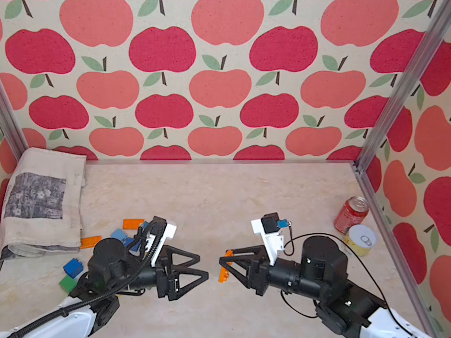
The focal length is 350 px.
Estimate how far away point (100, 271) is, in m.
0.609
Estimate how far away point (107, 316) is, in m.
0.648
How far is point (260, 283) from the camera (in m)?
0.643
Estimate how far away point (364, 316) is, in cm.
55.0
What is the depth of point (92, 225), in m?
1.073
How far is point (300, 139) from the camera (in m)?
1.209
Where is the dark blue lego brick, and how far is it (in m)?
(72, 268), 0.952 m
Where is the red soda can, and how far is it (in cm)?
(354, 212), 97.1 cm
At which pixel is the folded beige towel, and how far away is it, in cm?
(40, 214), 102.1 cm
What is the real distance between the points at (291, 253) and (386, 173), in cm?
71.1
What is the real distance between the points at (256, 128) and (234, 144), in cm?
9.2
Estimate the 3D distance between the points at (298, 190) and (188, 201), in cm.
36.6
